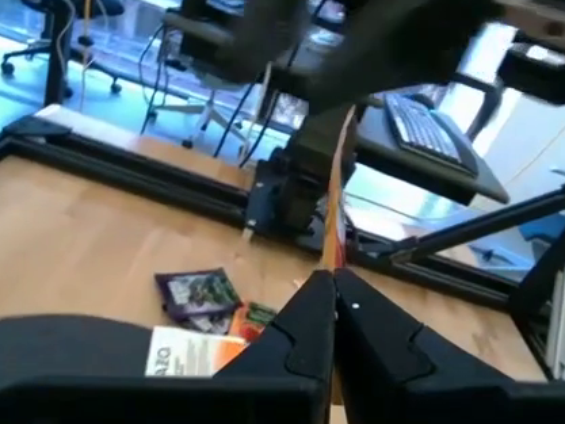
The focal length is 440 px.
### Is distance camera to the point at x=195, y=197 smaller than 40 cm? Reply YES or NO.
NO

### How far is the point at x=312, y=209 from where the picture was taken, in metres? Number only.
0.569

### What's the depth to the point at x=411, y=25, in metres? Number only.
0.154

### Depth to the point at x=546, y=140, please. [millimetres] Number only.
2648

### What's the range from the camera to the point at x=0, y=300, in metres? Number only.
0.362

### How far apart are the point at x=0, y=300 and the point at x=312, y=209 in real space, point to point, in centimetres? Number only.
35.2

